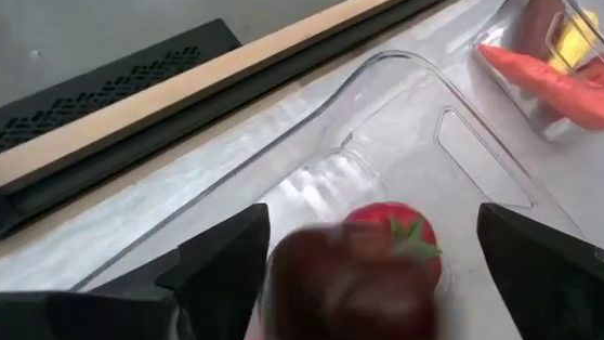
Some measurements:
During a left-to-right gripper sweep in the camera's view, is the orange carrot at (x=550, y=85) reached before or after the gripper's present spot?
after
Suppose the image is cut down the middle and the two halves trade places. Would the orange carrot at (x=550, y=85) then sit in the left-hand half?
yes
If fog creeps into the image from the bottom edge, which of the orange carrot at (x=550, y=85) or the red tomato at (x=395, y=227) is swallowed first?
the red tomato
